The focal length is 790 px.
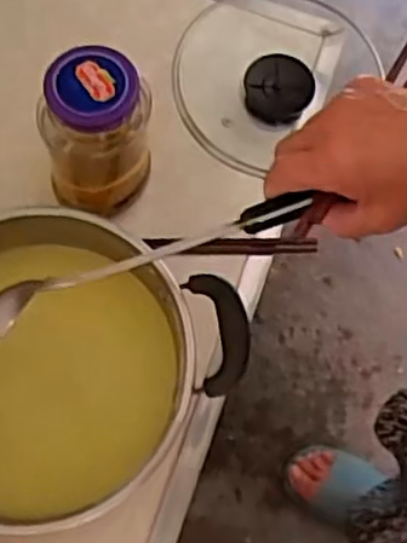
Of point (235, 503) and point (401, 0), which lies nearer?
point (235, 503)

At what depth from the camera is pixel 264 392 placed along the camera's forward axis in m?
1.229

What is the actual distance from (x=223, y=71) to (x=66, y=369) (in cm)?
35.6

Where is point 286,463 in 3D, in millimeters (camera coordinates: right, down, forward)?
(121, 278, 1197)

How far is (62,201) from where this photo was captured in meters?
0.729

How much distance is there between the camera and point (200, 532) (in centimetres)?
113.0

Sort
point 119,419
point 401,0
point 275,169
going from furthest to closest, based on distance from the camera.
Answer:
point 401,0 > point 119,419 > point 275,169

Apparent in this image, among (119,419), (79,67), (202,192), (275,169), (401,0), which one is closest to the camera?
(275,169)

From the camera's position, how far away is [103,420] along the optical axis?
2.131ft

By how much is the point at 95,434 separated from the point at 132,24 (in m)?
0.456

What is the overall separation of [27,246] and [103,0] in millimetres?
411

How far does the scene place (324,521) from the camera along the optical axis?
1156 mm

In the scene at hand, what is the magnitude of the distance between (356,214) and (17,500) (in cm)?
33.6

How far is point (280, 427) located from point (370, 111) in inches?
33.64

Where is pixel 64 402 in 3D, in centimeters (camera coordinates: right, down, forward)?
(-10.8, 10.0, 62.8)

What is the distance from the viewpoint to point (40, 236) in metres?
0.573

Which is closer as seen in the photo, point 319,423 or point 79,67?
point 79,67

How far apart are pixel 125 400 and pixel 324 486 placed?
0.551m

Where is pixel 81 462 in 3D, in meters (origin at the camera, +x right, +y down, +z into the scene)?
(-0.095, 0.148, 0.639)

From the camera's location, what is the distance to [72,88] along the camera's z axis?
0.591m

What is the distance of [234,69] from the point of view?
79.9 centimetres

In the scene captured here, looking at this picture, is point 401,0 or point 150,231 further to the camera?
point 401,0

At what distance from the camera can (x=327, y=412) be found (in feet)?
4.040
